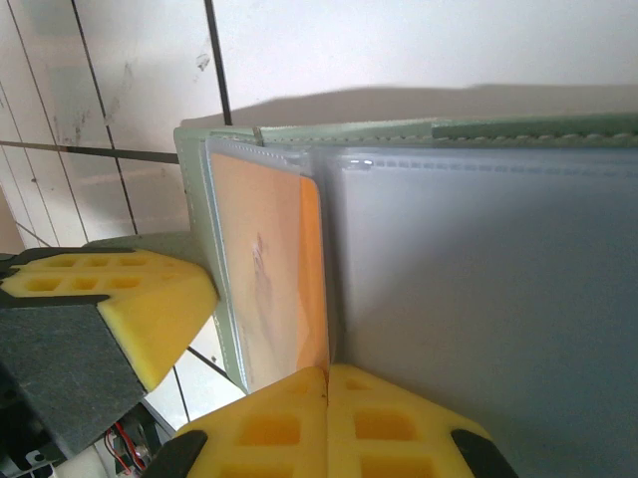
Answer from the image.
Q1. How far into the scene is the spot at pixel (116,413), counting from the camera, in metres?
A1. 0.127

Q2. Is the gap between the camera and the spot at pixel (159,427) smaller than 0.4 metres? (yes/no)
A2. Yes

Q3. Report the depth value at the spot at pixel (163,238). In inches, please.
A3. 6.5

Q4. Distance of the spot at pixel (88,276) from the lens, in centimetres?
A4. 13.2

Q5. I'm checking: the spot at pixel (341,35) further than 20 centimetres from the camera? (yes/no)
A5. No

